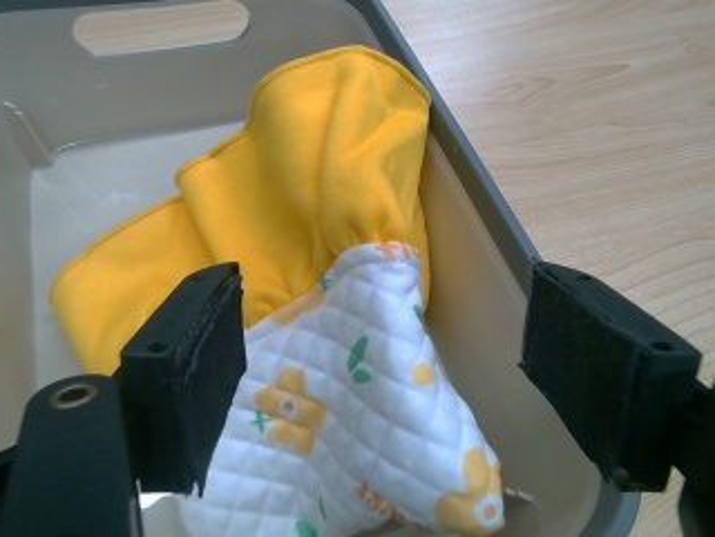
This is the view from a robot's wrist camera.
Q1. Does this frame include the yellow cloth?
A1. Yes.

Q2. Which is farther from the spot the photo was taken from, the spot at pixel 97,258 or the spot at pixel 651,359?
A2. the spot at pixel 97,258

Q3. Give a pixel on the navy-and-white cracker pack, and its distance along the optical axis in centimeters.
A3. I don't see any navy-and-white cracker pack in this image.

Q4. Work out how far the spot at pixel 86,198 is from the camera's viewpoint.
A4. 24.9 cm from the camera.

